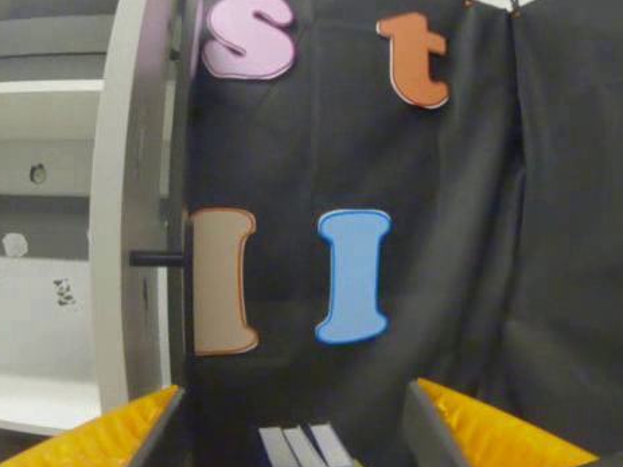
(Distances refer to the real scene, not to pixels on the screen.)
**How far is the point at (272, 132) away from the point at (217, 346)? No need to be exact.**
About 0.48 metres.

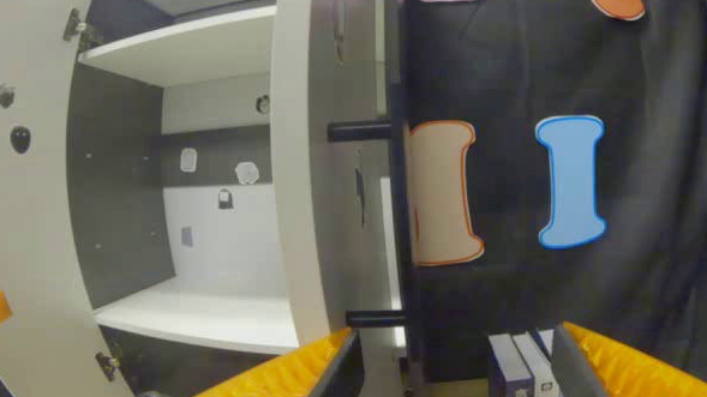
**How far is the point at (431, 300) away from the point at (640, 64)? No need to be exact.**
About 0.73 metres.

